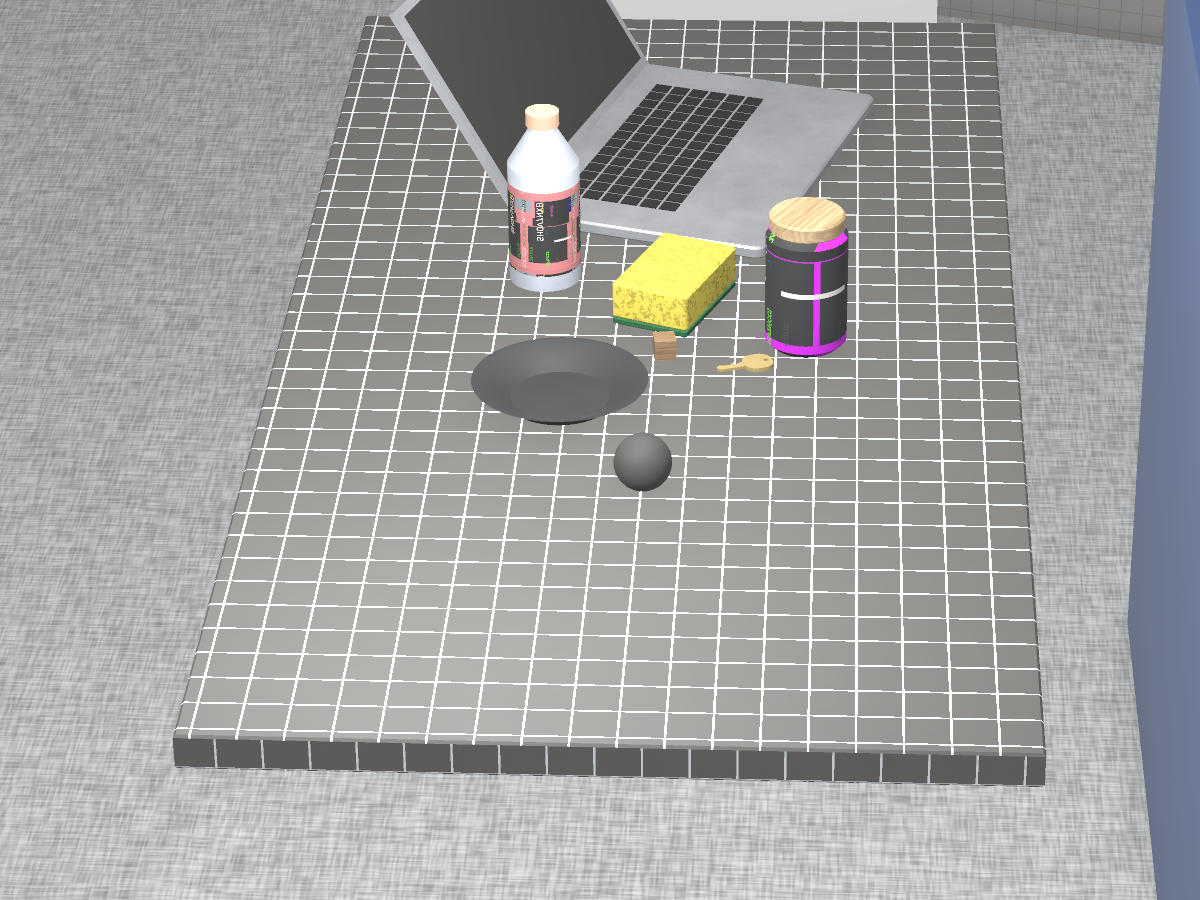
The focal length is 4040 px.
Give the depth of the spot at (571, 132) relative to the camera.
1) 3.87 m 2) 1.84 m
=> 1
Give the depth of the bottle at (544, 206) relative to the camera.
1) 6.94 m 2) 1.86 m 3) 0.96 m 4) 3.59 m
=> 4
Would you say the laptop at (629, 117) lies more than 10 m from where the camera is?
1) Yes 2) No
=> 2
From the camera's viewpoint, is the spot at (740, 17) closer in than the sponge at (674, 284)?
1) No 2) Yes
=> 1
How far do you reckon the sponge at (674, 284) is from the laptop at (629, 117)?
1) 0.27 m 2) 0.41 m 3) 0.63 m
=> 2
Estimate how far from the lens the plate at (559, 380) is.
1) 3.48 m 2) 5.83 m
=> 1
